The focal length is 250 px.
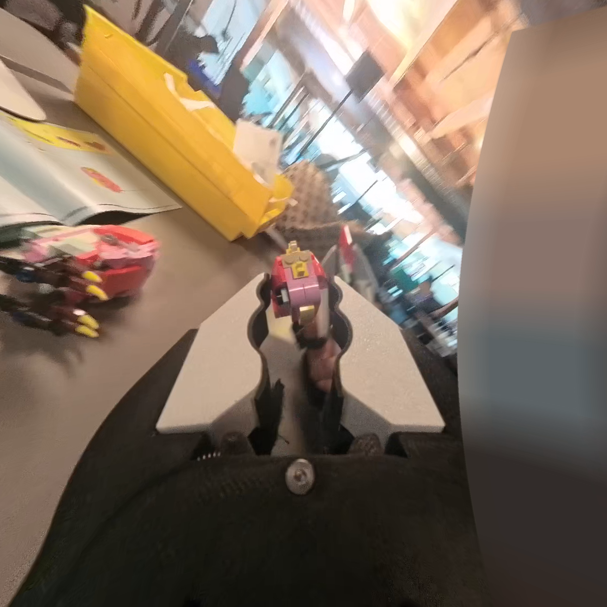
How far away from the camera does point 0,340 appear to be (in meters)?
0.116

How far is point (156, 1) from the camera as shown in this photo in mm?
2072

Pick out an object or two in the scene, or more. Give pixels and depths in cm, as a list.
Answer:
- grey table [184,262]: 26.4 cm
- red-pink clawed brick model [98,262]: 14.4 cm
- booklet [65,177]: 20.0 cm

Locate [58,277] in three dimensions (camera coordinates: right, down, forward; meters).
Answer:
(-0.113, -0.012, 0.117)

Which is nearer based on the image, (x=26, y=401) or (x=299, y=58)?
(x=26, y=401)

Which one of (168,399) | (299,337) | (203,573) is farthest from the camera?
(299,337)

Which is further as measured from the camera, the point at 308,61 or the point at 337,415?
the point at 308,61

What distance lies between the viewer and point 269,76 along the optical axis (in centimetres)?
499.2

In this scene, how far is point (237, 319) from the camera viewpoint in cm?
9.8

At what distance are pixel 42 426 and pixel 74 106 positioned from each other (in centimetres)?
42.2

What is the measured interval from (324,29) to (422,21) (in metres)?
1.772

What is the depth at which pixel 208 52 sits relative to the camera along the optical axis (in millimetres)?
2849

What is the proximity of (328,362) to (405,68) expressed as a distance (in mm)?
5724

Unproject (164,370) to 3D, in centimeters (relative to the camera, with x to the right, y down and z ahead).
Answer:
(-4.2, 2.0, 7.7)

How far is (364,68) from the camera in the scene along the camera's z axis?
2.263 m

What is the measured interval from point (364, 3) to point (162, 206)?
653.5 centimetres

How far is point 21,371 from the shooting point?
0.375ft

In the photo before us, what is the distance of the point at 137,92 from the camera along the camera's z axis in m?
0.319
